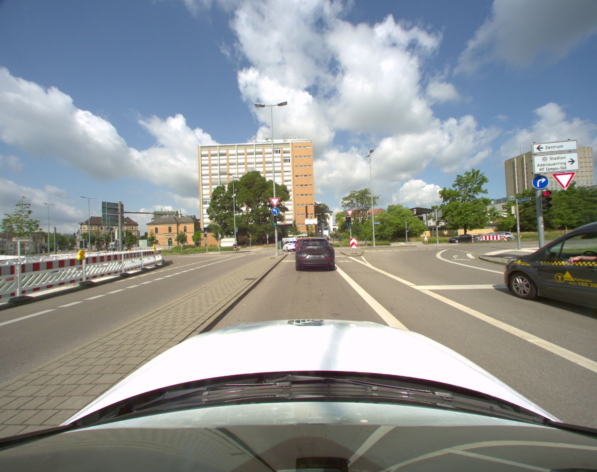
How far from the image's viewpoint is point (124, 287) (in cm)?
814

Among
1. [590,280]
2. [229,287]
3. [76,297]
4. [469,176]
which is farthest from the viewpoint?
[469,176]

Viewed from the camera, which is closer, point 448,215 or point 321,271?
point 321,271

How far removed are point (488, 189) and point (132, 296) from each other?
60459mm

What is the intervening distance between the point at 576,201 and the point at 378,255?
242 ft

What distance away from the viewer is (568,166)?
9.42 metres

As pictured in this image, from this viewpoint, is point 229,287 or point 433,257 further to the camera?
point 433,257

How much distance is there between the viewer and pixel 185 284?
784cm

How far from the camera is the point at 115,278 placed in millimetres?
10089

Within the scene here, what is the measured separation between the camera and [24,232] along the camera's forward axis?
1755cm

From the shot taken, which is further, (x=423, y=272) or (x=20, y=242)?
(x=20, y=242)

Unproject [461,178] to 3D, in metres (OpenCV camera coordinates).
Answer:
(36.35, -12.65, 51.20)

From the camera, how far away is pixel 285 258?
16.5m

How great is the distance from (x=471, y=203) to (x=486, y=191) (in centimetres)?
569

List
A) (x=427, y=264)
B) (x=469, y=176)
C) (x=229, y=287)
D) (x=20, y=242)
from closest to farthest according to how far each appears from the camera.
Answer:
(x=229, y=287)
(x=427, y=264)
(x=20, y=242)
(x=469, y=176)

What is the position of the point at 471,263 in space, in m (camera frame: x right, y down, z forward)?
(8.80, 1.45, 11.62)

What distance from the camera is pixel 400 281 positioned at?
7.44 meters

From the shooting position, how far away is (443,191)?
49.4m

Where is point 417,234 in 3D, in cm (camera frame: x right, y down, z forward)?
(2712, -6, 5298)

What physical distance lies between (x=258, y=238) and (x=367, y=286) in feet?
208

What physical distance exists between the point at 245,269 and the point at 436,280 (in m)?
7.48

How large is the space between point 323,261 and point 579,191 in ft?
281

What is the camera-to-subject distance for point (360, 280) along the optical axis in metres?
7.79
